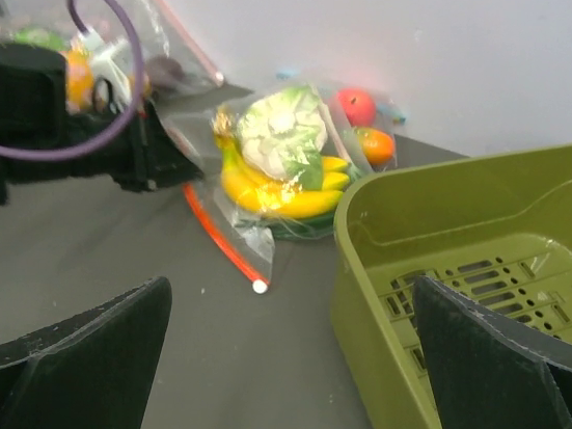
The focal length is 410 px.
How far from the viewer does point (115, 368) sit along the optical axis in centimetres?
10.4

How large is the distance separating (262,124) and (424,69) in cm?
27.0

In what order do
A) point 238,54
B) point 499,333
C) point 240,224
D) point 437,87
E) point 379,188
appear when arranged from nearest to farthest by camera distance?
point 499,333 → point 379,188 → point 240,224 → point 437,87 → point 238,54

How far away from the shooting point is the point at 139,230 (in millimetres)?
514

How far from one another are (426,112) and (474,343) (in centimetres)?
61.7

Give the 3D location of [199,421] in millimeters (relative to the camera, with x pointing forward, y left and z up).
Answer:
(374, 80, -193)

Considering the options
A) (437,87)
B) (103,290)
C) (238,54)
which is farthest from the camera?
(238,54)

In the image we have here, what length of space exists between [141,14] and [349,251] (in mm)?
570

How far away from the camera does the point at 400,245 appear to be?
0.462m

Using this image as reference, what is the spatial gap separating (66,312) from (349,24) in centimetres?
53.0

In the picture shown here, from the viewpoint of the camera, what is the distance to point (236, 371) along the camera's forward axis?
0.408 meters

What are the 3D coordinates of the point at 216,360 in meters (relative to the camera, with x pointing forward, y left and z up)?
(0.413, 0.071, -0.150)

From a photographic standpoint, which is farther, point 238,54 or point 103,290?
point 238,54

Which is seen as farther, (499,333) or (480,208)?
(480,208)

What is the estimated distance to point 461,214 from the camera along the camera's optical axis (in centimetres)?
46.1

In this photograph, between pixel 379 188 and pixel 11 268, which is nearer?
pixel 379 188

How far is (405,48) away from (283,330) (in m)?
0.439

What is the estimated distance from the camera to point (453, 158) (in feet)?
2.191

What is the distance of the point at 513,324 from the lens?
0.314 feet

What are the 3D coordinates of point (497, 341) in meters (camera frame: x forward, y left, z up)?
(0.085, -0.046, -0.027)

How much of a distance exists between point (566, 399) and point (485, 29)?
0.596 m

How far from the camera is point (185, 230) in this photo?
52.0 centimetres

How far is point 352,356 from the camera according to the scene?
371 mm
